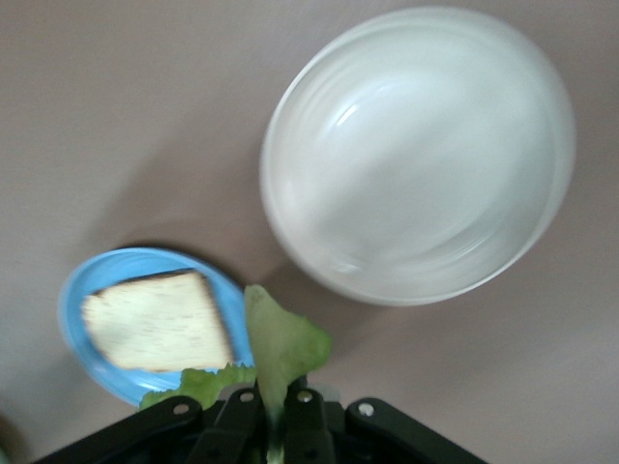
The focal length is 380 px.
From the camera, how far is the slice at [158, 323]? 33.7 cm from the camera.
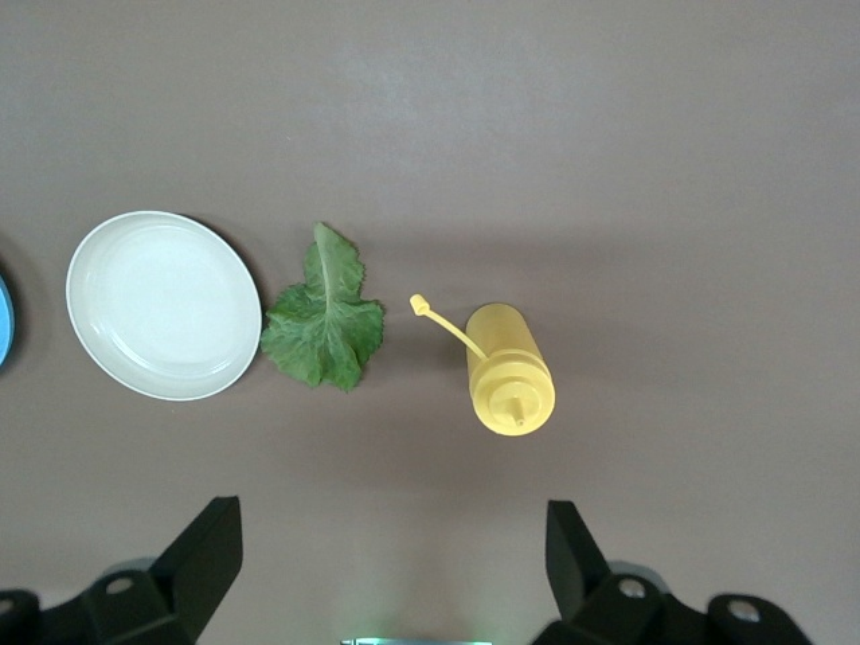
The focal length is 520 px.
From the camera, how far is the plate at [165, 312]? 54.2 cm from the camera.
